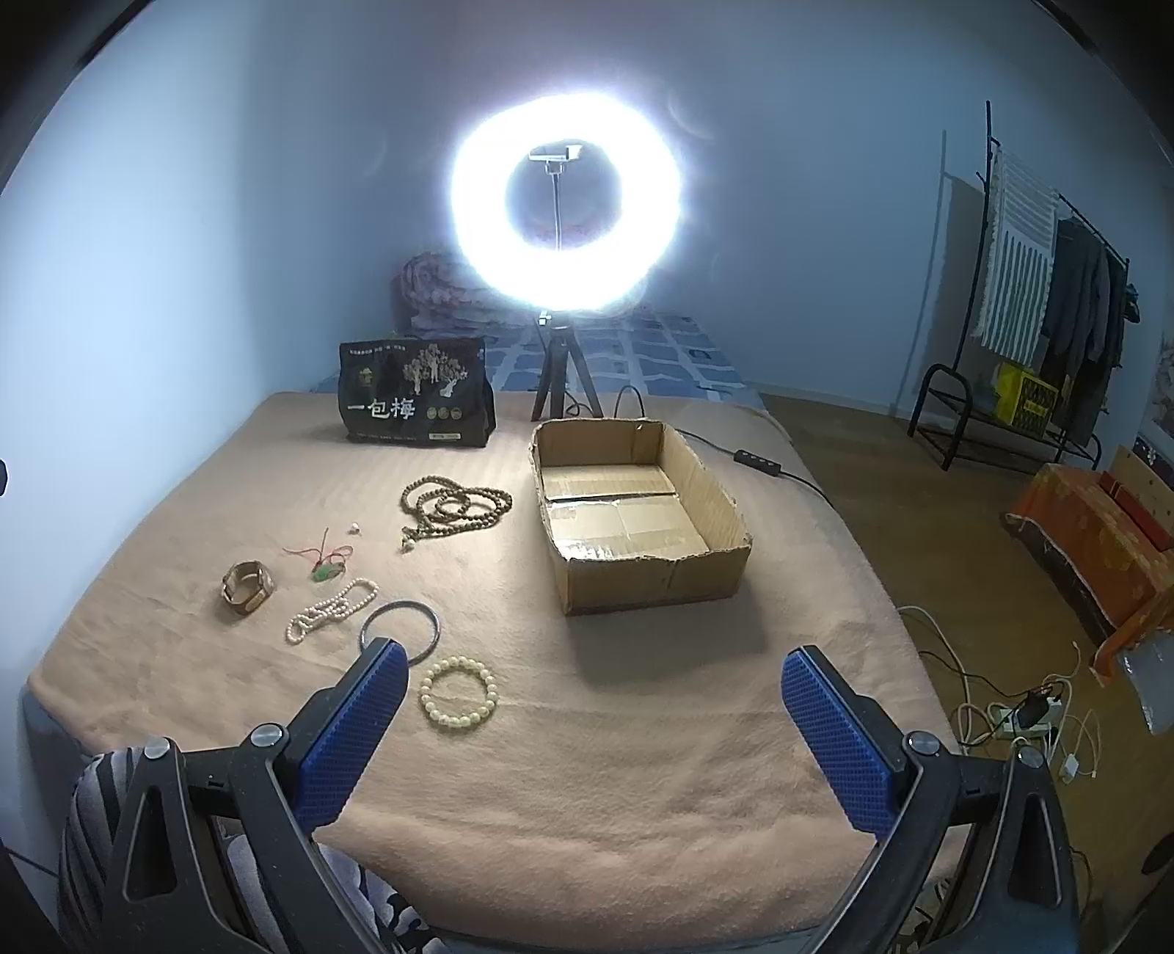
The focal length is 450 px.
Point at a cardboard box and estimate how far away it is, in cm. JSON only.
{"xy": [642, 528], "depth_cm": 47.9}
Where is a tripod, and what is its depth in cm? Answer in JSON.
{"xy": [564, 346], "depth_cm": 58.3}
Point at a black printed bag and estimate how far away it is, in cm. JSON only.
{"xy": [401, 389], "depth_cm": 59.6}
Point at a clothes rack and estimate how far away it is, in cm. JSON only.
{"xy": [960, 409], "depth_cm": 138.2}
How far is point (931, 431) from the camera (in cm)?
176.0
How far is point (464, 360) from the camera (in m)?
0.578
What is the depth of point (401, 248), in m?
1.193
